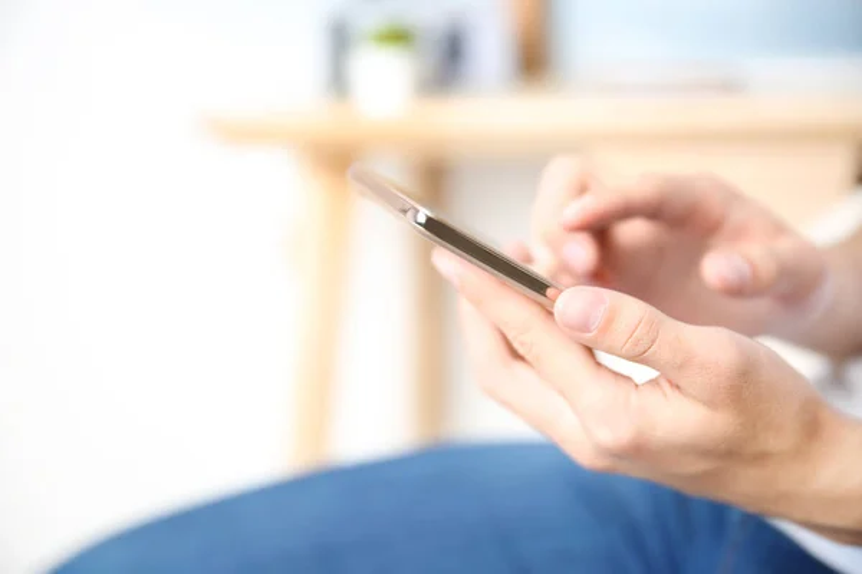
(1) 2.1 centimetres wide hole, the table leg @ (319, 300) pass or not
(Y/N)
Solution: N
